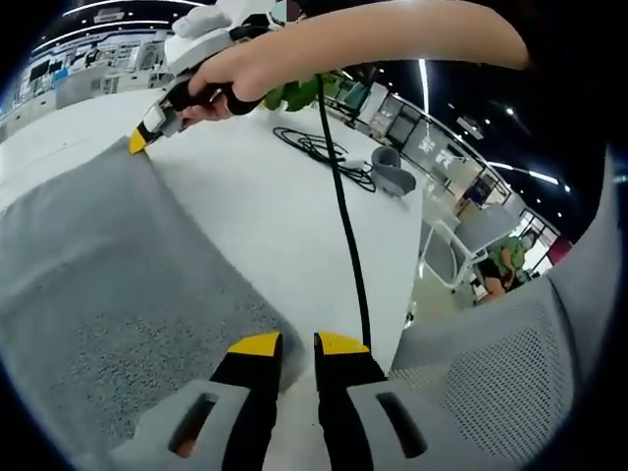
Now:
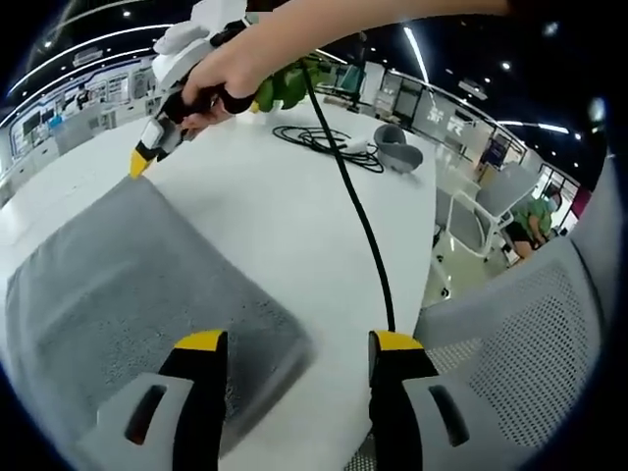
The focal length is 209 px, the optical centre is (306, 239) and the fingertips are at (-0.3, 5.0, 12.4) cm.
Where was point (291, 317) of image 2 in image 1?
[285, 324]
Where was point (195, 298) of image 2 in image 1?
[184, 291]
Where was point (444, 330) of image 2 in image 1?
[422, 351]
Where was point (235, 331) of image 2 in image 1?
[228, 333]
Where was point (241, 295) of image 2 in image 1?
[234, 295]
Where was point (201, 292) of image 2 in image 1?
[191, 285]
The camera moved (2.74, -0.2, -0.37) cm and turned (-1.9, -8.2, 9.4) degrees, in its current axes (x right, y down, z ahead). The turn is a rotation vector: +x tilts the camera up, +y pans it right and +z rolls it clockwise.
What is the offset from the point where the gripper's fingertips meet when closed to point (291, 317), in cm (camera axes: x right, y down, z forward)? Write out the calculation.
Same point in image 1: (285, 324)
Lens distortion: small
Corrected for the turn = (285, 324) rotated by (1.9, 8.2, -9.4) degrees = (328, 316)
Shift in x = 328 - 291 = 37 px
Pixels from centre = 328 - 306 = 22 px
Depth = (focal length × move right - pixels from centre × move ahead) / shift = (209 × 2.74 - 22 × (-0.37)) / 37 = (572.66 - (-8.14)) / 37 = 580.8 / 37 = 15.7 cm
Right of the camera ≈ -1.2 cm
Down from the camera ≈ 6.2 cm
From the fingertips = (right, down, depth) - fingertips = (-1.2, 6.2, 15.7) - (-0.3, 5.0, 12.4) = (-0.9, 1.2, 3.3) cm
Would the fingertips close on that exact spot? no
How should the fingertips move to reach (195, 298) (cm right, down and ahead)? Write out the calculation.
Same point in image 1: (184, 291)
Lens distortion: noticeable, but triangulation still works here
Corrected for the turn = (184, 291) rotated by (1.9, 8.2, -9.4) degrees = (231, 296)
Shift in x = 231 - 195 = 36 px
Pixels from centre = 231 - 306 = -75 px
Depth = (focal length × move right - pixels from centre × move ahead) / shift = (209 × 2.74 - (-75) × (-0.37)) / 36 = (572.66 - 27.75) / 36 = 544.91 / 36 = 15.1 cm
Right of the camera ≈ -9.2 cm
Down from the camera ≈ 4.9 cm
From the fingertips = (right, down, depth) - fingertips = (-9.2, 4.9, 15.1) - (-0.3, 5.0, 12.4) = (-8.9, -0.1, 2.7) cm
Would the fingertips close on that exact spot? no
